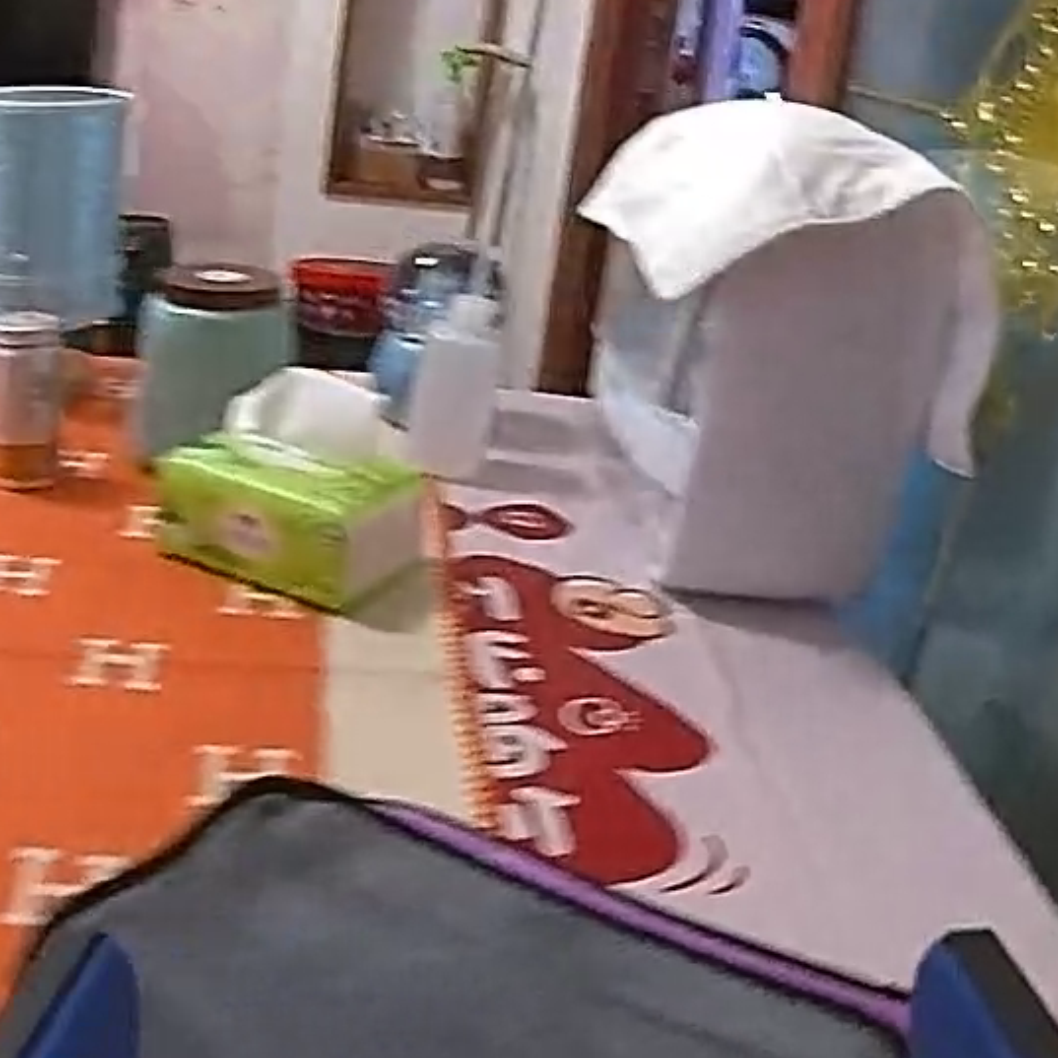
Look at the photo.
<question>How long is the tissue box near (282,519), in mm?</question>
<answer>Approximately 160 millimetres.</answer>
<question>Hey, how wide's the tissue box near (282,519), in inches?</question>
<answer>Approximately 3.1 inches.</answer>
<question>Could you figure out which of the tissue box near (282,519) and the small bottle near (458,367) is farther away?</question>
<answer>The small bottle.</answer>
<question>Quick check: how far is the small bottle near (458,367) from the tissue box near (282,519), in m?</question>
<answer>Approximately 0.242 metres.</answer>
